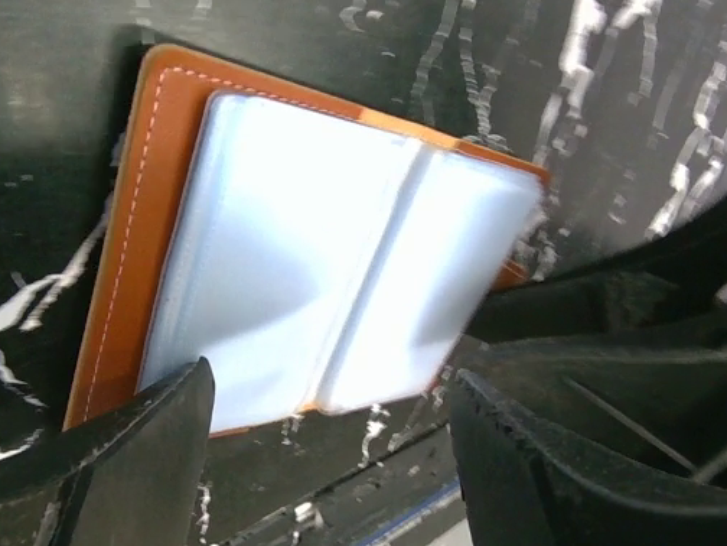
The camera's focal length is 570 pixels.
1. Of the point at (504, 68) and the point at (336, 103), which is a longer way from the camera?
point at (504, 68)
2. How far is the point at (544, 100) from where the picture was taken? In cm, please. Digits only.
20.5
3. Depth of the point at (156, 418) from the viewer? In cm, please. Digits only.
10.1
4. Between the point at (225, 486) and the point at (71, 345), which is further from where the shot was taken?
point at (225, 486)
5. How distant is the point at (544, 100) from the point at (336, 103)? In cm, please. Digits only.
9.8
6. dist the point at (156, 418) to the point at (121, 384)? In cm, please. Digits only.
4.1
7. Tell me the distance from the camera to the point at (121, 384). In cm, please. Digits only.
13.6
